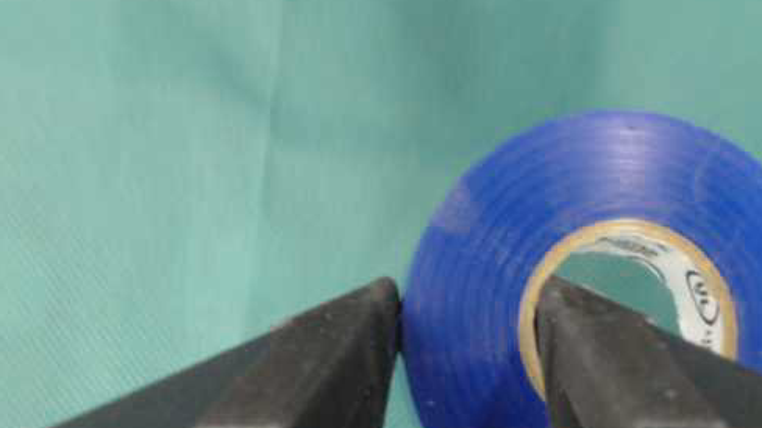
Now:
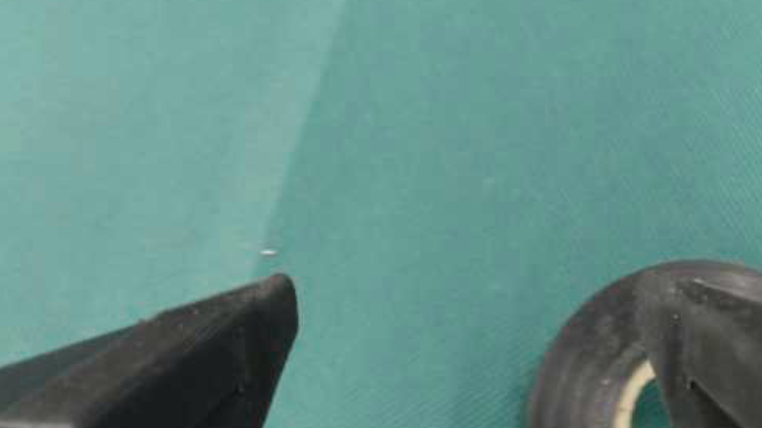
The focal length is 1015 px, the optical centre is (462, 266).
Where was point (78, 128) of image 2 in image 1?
out of view
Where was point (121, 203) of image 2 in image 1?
out of view
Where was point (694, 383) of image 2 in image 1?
on the gripper
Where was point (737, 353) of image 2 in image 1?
on the gripper
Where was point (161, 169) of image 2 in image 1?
out of view
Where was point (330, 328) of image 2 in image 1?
out of view
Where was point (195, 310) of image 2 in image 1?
on the gripper
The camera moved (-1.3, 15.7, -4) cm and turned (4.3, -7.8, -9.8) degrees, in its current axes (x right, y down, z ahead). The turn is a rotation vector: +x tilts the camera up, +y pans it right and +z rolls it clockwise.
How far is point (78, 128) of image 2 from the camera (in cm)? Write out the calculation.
Match in image 1: out of view, so can't triangulate
Depth ≈ 22.2 cm
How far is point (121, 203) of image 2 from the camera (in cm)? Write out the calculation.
Match in image 1: out of view, so can't triangulate
Depth ≈ 21.8 cm
